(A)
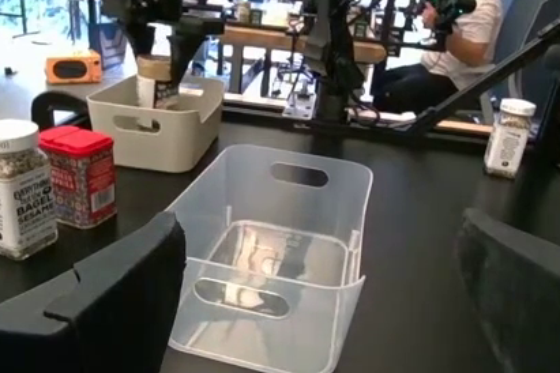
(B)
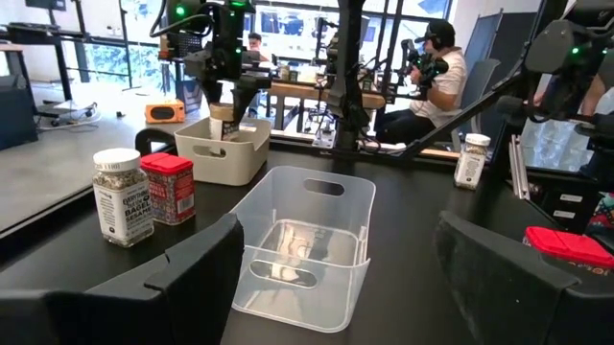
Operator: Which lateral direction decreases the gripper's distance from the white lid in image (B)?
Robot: Left
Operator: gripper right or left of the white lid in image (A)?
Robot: Right
